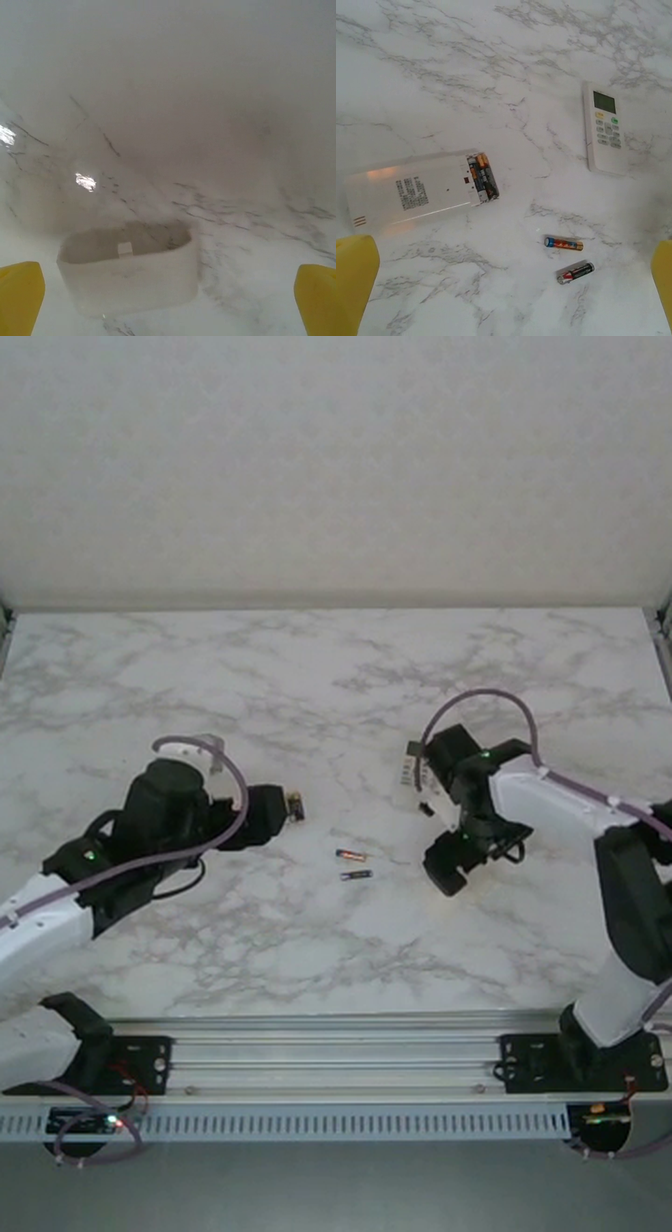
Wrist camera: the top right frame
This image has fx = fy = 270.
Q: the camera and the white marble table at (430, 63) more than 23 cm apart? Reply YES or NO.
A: YES
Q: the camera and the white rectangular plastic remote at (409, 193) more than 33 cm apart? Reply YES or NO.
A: NO
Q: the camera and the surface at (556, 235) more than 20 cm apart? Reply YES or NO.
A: YES
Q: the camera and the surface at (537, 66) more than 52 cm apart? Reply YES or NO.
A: NO
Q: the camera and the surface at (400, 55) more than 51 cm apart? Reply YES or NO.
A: NO
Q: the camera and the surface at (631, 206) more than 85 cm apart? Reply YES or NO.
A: NO
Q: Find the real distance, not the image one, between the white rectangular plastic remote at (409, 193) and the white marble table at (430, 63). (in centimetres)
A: 15.2 cm
